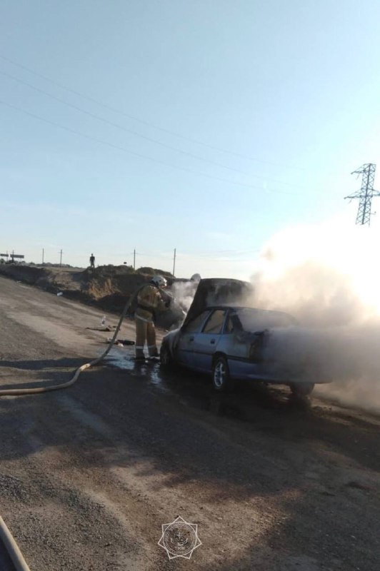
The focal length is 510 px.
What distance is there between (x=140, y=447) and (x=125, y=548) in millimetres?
1997

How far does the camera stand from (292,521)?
3.72 meters

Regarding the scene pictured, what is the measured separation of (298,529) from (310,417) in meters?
3.44

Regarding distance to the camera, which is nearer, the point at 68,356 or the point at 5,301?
the point at 68,356

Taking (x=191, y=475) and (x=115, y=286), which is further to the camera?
(x=115, y=286)

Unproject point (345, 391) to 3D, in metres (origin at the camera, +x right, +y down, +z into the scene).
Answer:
(2.52, 1.72, 8.26)

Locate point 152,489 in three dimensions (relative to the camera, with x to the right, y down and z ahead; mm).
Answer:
(-310, 1691, 4203)

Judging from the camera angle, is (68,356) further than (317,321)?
Yes

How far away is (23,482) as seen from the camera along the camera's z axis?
13.9ft

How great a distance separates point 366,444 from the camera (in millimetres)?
5695

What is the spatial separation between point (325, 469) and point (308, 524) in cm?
125

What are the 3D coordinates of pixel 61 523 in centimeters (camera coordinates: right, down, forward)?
(-89, 166, 355)

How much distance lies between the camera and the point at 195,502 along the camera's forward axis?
398 centimetres

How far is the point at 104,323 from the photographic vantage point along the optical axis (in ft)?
59.5

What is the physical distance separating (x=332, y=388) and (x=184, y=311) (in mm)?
5167

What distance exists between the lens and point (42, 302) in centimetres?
2345

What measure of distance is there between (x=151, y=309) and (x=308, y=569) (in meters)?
8.36

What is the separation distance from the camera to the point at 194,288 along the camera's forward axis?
1374 centimetres

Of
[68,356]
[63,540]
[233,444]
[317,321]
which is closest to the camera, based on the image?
[63,540]

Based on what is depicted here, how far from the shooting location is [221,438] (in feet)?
18.7

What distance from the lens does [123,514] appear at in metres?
3.73

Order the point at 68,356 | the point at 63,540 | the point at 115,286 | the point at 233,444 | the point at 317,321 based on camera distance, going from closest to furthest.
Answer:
the point at 63,540 → the point at 233,444 → the point at 317,321 → the point at 68,356 → the point at 115,286

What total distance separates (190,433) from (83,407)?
1.74 metres
